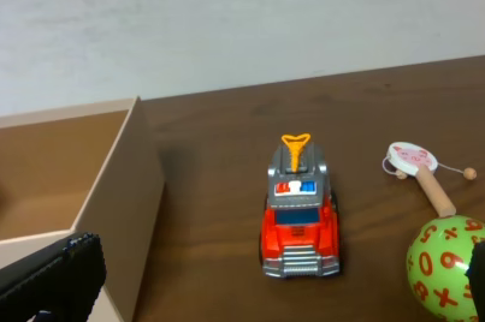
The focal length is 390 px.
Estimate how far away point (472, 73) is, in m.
0.581
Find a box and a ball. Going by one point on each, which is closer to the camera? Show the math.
Box: pixel (17, 180), depth ≈ 40.9 cm
Ball: pixel (439, 251), depth ≈ 23.5 cm
Compare the depths: 23.5 < 40.9
Closer to the camera: ball
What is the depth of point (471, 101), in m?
0.508
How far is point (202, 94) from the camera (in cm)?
62.0
